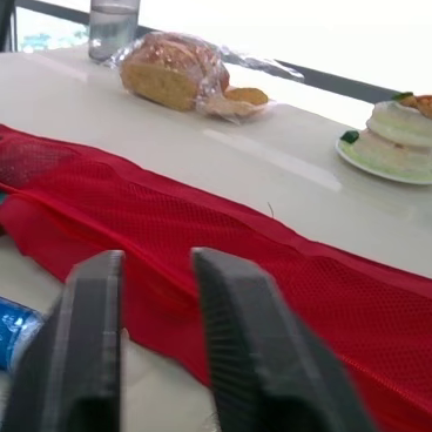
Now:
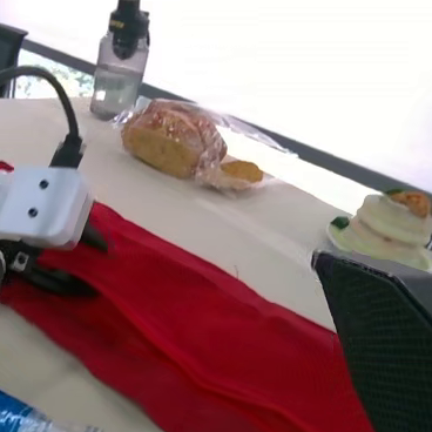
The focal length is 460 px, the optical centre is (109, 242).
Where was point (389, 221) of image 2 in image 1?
[399, 127]
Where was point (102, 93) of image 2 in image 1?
[99, 38]
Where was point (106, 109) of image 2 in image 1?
[104, 54]
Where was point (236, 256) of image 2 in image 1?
[241, 176]
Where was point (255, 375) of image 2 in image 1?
hidden
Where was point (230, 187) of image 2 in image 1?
[234, 112]
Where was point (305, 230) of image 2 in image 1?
[315, 149]
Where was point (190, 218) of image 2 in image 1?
[193, 146]
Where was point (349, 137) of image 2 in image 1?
[359, 55]
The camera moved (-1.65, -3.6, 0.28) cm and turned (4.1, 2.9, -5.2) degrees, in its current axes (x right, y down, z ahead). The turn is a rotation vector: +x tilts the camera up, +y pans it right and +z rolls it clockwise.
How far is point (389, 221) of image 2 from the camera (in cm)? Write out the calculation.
Match in image 1: (399, 127)
Lens distortion: too large to triangulate
Depth by eye ≈ 49.6 cm
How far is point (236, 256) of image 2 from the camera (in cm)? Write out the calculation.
Match in image 1: (241, 176)
Lens distortion: small
Corrected for the turn = (241, 176) rotated by (-4.1, -2.9, 5.2) degrees = (219, 221)
Parallax in y = 221 - 256 = -35 px
Pixels from centre = 221 - 242 = -21 px
Depth = (focal length * move down - pixels from centre * move ahead) / parallax = (460 * (-3.6) - (-21) * 0.28) / (-35) = (-1656 - (-5.88)) / (-35) = -1650.12 / (-35) = 47.1 cm
